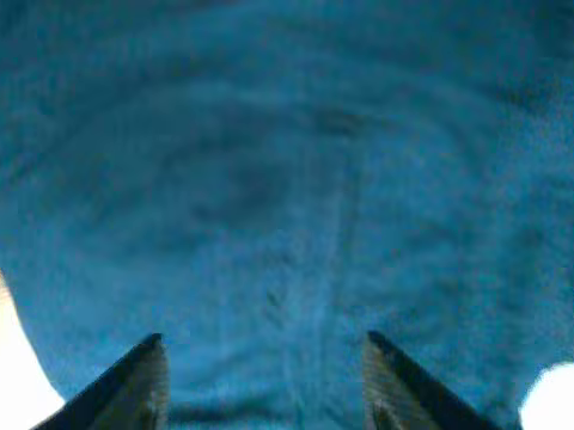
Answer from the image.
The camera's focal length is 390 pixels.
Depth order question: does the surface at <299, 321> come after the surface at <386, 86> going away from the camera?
yes
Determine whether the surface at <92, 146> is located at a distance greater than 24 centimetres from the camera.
no
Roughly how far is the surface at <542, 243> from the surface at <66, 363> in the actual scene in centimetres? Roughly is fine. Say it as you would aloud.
twenty-seven centimetres
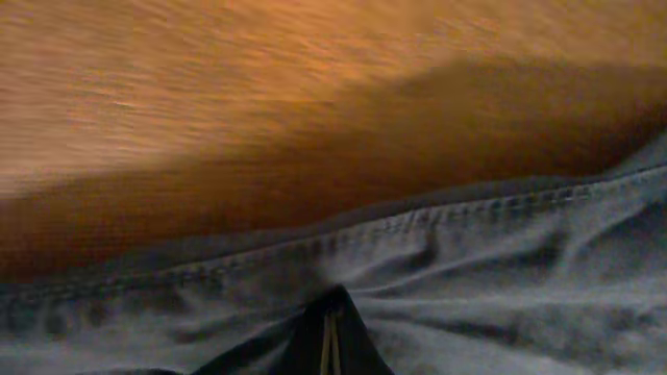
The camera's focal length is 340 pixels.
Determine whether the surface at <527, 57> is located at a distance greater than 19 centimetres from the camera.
no
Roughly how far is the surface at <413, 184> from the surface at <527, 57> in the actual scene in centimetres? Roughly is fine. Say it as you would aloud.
five centimetres
